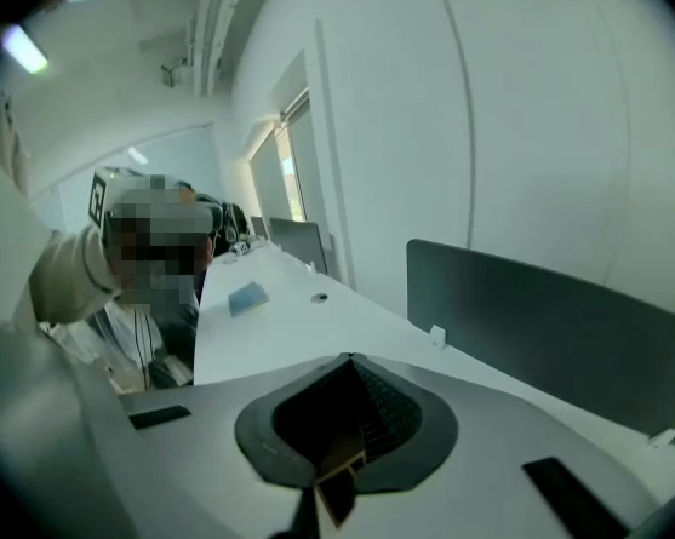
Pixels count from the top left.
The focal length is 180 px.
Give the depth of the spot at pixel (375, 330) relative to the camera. 0.485 metres
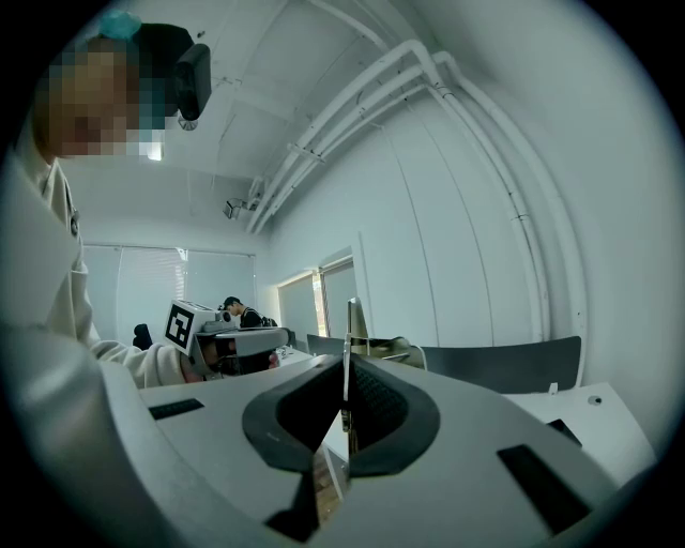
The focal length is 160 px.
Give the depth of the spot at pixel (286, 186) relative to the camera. 1.818 metres
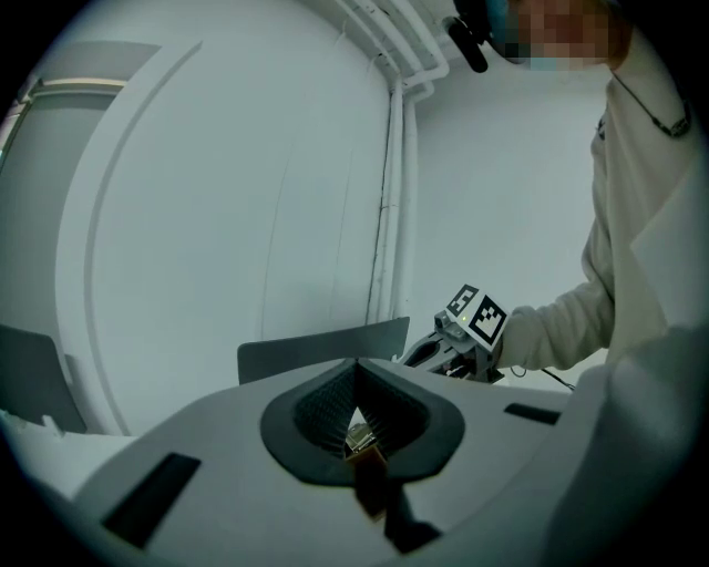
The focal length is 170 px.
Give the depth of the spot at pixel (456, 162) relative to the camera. 0.956 metres
